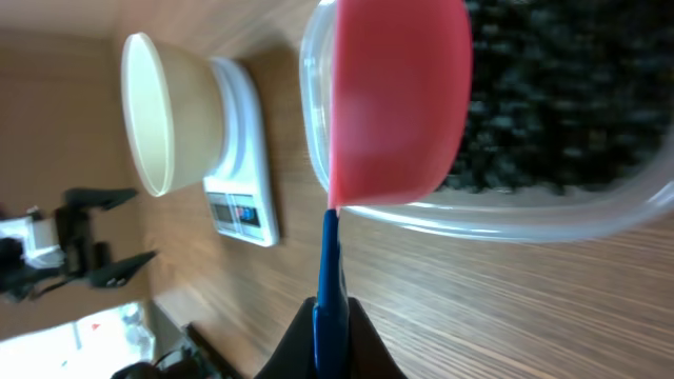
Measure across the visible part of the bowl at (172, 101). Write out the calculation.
Real size ≈ 13.7 cm
Edges: (165, 44), (182, 186)
Size in pixels = √((182 − 165)² + (186 − 44)²) = 143 px
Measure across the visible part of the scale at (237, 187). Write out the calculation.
Real size ≈ 21.4 cm
Edges: (219, 58), (245, 240)
Size in pixels = √((245 − 219)² + (240 − 58)²) = 184 px
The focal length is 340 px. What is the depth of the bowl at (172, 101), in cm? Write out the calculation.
Distance from the camera = focal length × real size / size in pixels = 340 × 13.7 / 143 = 32.6 cm
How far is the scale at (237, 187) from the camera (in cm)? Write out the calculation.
Distance from the camera = focal length × real size / size in pixels = 340 × 21.4 / 184 = 39.5 cm
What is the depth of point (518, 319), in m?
0.197
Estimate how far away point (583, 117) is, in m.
0.122
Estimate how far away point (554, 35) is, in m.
0.126
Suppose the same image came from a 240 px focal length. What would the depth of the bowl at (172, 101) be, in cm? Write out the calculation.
Distance from the camera = focal length × real size / size in pixels = 240 × 13.7 / 143 = 23.0 cm
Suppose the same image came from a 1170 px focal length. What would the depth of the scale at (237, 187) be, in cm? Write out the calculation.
Distance from the camera = focal length × real size / size in pixels = 1170 × 21.4 / 184 = 136.1 cm
